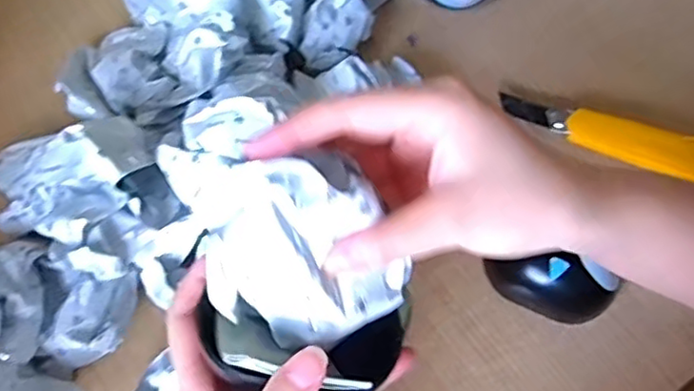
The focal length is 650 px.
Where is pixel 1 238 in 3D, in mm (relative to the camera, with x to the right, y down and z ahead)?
(-242, 32, 488)

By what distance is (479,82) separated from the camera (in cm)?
50.6

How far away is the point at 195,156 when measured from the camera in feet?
1.310

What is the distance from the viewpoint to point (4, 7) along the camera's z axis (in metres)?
0.561

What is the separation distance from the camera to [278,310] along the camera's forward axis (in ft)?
0.935

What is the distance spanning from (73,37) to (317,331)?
0.382 metres

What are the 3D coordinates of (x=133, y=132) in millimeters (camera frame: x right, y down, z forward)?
(-131, -39, 425)

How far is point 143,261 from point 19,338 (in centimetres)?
8.4

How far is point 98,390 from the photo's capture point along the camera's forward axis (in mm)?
436

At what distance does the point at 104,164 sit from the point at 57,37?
20.6cm

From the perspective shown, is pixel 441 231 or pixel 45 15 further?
pixel 45 15

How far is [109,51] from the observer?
50.4 centimetres

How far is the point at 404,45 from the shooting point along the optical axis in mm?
518

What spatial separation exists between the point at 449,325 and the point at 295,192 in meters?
0.213

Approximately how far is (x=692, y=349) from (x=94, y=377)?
39.6 cm

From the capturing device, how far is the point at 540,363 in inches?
16.52

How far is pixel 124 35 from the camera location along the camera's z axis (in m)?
0.513

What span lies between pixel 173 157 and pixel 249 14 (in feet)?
0.477

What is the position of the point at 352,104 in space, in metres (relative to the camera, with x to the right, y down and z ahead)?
(0.004, -0.035, 0.259)
